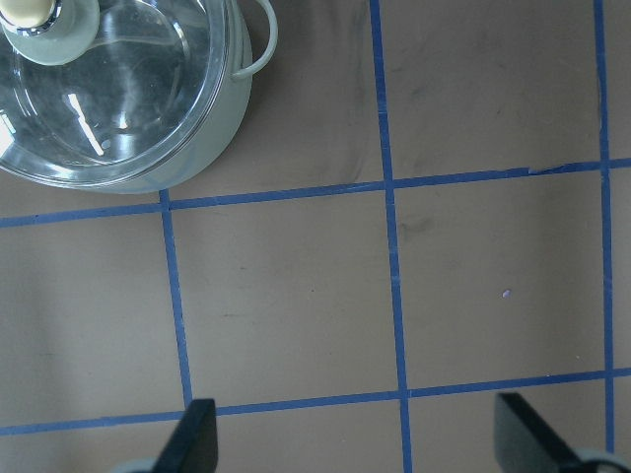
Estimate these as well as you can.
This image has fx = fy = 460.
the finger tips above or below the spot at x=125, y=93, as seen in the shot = below
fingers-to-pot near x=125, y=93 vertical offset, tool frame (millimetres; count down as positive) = -167
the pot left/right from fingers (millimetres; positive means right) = -193
